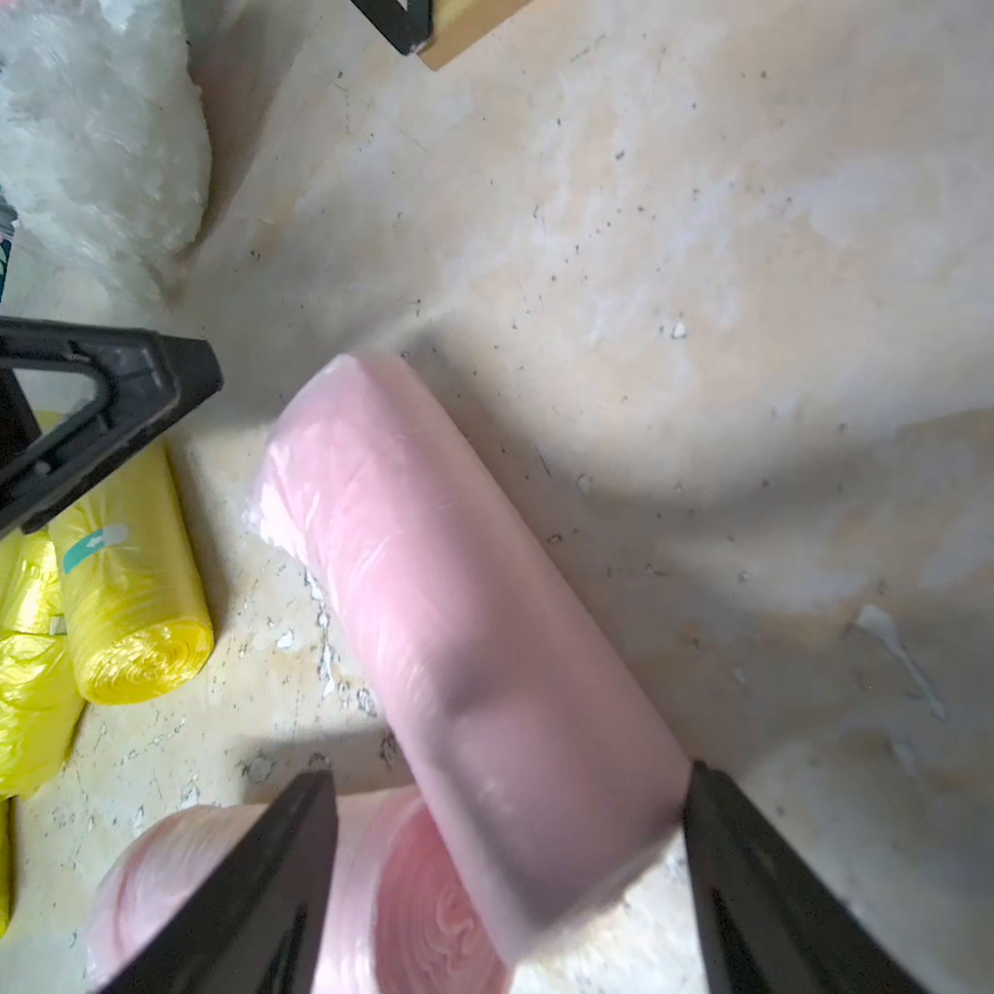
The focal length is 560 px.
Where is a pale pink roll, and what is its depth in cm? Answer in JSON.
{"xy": [436, 533], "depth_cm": 12.2}
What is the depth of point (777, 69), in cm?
13.5
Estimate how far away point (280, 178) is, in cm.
27.8
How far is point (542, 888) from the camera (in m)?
0.092
